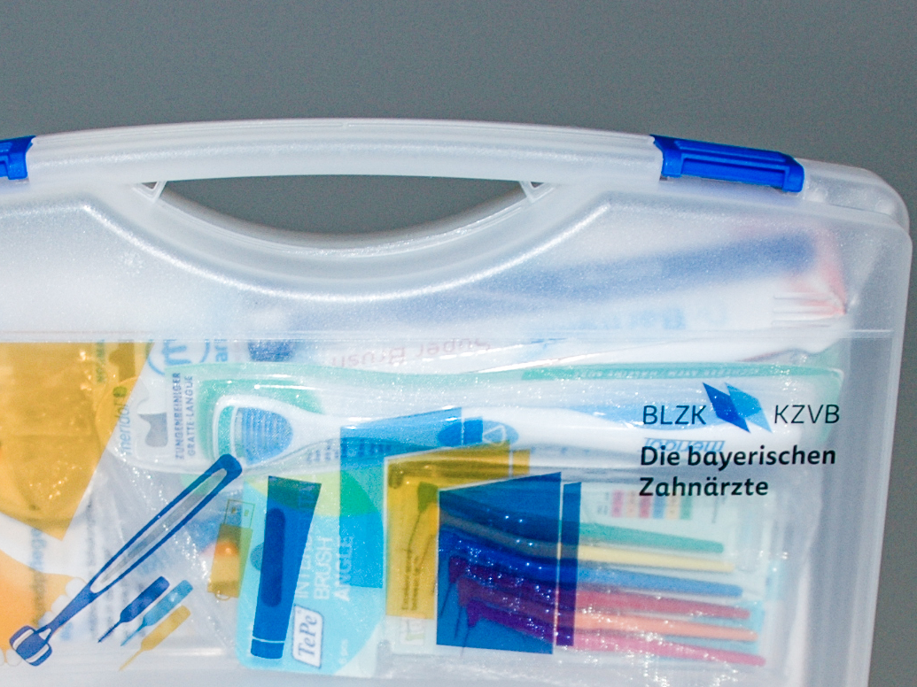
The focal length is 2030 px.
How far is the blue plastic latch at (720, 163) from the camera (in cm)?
65.1
